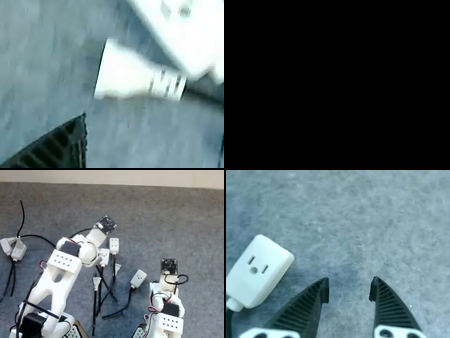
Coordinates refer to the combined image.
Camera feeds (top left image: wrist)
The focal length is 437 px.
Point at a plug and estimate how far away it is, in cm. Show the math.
Position in the image: (138, 80)
Opposite edges: (100, 67), (184, 86)
Size in pixels = √((184 - 100)² + (86 - 67)²) = 86 px
Real size ≈ 3.8 cm
Distance = focal length × real size / size in pixels = 437 × 3.8 / 86 = 19.3 cm
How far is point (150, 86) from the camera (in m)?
0.20
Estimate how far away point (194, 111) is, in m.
0.20
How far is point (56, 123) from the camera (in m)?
0.21
